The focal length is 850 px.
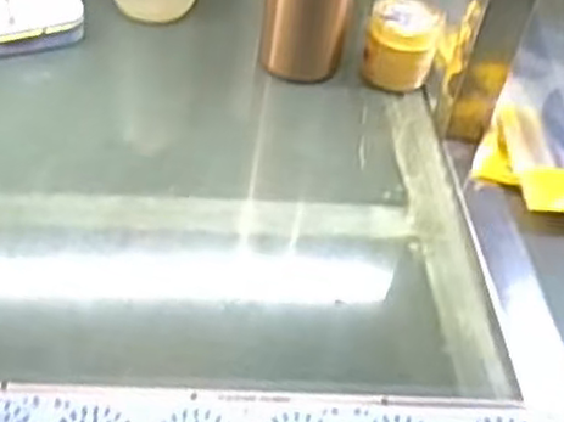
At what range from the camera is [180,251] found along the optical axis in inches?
20.93

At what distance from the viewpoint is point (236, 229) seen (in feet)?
1.81

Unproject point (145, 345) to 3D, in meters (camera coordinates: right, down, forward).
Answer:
(-0.077, 0.075, 0.482)

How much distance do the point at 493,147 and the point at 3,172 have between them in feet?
1.12

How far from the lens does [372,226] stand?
57.7cm

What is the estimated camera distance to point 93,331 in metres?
0.48

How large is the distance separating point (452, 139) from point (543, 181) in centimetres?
6.8

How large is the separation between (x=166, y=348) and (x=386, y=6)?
0.32m

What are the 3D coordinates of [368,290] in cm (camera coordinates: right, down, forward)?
(4.9, 4.6, 54.0)

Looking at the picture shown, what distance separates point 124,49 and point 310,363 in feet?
1.01

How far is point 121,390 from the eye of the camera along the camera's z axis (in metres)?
0.46

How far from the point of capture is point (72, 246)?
522 mm

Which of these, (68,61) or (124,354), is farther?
(68,61)

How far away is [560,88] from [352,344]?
30.0cm

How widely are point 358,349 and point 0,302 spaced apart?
0.21 m

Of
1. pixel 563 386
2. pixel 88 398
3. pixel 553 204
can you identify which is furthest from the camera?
pixel 553 204

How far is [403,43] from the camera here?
0.65 m

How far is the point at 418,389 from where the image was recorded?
19.51 inches

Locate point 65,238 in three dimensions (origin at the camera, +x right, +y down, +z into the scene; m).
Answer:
(-0.136, 0.018, 0.526)

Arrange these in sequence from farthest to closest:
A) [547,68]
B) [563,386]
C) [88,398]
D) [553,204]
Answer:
1. [547,68]
2. [553,204]
3. [563,386]
4. [88,398]

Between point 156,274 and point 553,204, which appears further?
point 553,204

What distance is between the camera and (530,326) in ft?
1.77

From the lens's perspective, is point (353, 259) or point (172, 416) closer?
point (172, 416)
